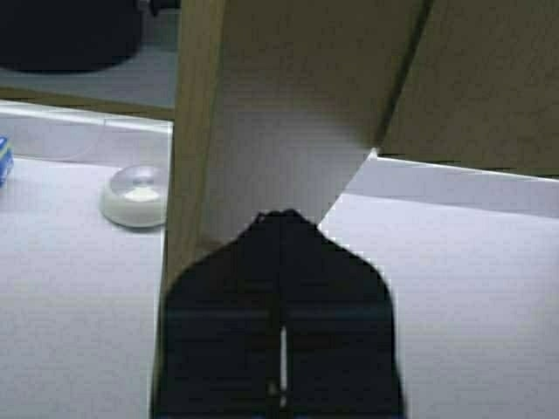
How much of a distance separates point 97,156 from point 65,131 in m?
0.071

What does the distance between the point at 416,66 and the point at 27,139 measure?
71.0cm

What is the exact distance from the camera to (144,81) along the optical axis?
658mm

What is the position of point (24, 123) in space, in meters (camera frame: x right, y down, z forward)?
(-0.474, -0.131, 0.950)

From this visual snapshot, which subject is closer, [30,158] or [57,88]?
[57,88]

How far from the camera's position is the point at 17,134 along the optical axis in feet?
3.159

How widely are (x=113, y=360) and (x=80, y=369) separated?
41mm

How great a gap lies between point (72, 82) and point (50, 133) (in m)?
0.376

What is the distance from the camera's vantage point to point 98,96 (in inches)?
24.34

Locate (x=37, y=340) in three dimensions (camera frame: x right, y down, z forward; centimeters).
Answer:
(-35.1, 18.8, 74.0)

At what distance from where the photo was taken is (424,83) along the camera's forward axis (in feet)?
1.996

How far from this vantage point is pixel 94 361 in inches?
28.89

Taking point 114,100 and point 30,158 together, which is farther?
point 30,158

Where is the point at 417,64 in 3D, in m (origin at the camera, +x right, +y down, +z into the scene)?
(0.124, -0.144, 0.591)

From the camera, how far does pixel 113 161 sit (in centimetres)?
101.1

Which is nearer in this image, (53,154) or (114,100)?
(114,100)

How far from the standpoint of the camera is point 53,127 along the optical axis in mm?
957

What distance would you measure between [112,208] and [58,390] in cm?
31.0

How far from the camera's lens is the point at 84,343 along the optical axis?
750 mm

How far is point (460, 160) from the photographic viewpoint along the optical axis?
0.690 m

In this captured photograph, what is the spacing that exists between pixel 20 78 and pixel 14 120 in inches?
14.33
